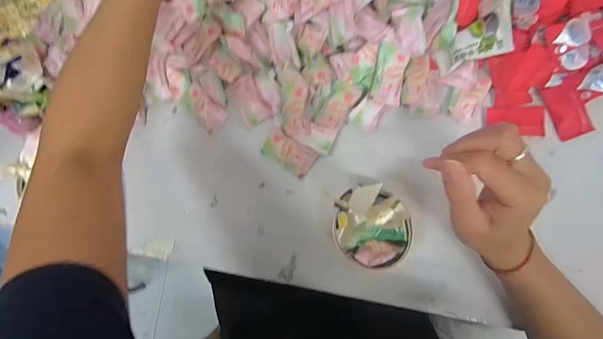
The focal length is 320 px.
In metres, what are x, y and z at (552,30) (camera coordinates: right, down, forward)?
(0.272, -0.152, 0.351)

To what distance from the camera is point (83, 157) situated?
26.4 centimetres

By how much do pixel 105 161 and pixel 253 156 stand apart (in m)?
0.169

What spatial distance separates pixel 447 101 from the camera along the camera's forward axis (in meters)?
0.378

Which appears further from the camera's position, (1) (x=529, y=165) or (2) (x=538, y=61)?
(2) (x=538, y=61)

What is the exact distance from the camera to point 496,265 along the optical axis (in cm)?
28.4

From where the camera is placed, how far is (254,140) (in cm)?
40.6

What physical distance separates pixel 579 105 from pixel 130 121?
472 millimetres

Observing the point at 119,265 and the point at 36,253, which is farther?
the point at 119,265

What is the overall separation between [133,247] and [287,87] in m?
0.282

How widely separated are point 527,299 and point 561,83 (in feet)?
0.774

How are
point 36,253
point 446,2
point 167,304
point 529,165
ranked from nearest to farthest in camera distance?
point 36,253
point 529,165
point 446,2
point 167,304

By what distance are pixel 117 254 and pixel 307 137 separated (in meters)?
0.229

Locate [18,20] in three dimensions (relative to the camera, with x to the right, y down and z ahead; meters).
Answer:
(-0.418, -0.220, 0.446)

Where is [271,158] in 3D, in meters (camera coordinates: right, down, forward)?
(-0.038, -0.015, 0.398)

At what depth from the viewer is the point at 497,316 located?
356 mm

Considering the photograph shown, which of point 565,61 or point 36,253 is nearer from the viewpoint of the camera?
point 36,253

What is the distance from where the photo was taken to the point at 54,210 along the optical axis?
239 mm

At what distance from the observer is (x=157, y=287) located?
3.915 ft

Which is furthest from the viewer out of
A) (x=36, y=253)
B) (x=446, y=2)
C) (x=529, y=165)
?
(x=446, y=2)

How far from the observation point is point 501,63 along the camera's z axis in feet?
1.196

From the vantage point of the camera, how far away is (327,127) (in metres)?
0.388

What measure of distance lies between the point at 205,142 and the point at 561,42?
420 millimetres
